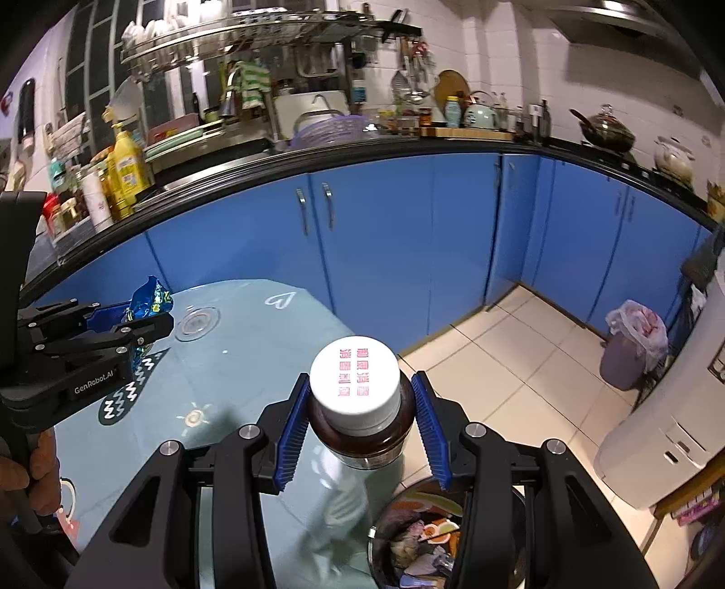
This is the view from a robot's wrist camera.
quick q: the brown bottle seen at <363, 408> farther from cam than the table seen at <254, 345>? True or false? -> False
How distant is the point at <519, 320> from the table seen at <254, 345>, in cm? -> 122.5cm
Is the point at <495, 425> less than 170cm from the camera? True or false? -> True
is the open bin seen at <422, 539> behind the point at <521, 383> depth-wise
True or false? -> False
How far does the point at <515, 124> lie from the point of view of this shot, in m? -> 1.119m
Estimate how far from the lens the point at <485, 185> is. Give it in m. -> 0.855m
